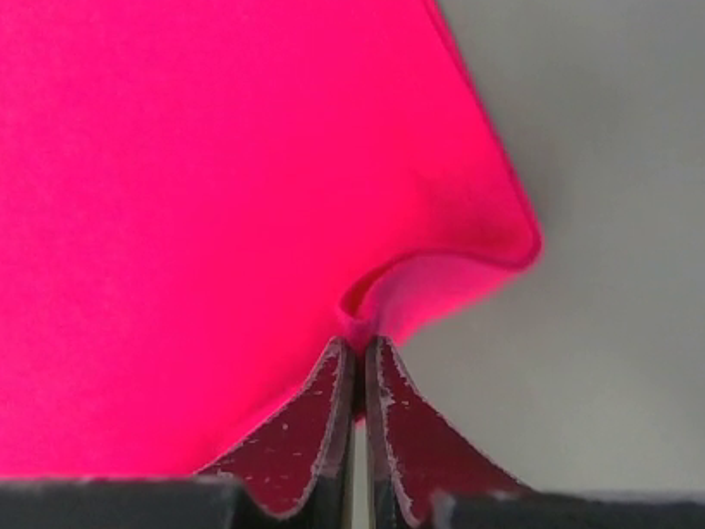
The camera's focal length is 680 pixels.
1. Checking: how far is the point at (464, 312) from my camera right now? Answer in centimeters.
22.3 cm
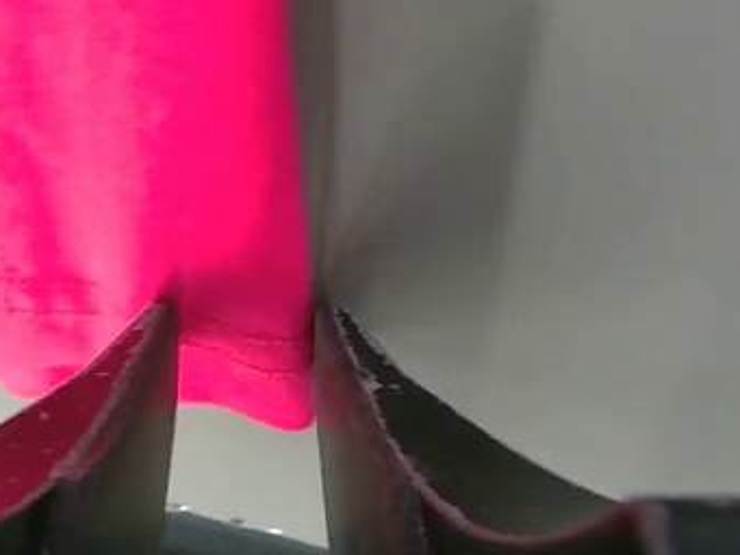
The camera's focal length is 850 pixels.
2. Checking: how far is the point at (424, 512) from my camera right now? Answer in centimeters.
6.7 cm
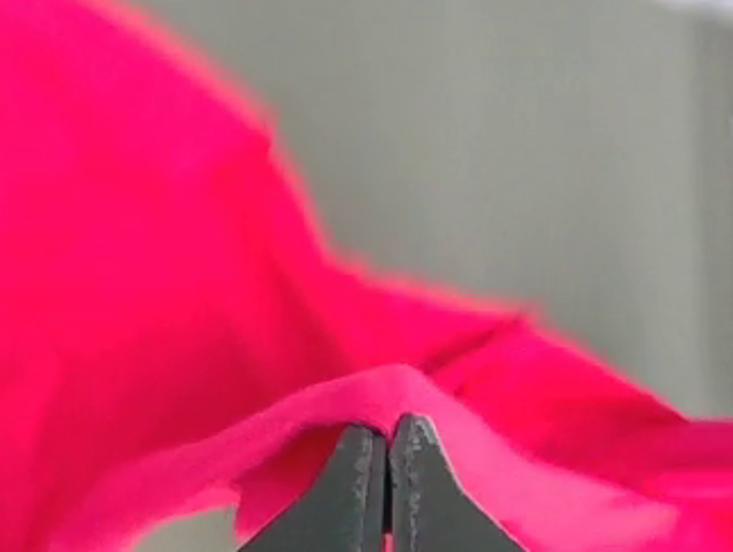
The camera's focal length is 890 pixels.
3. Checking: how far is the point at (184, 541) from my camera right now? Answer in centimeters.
44.5 cm
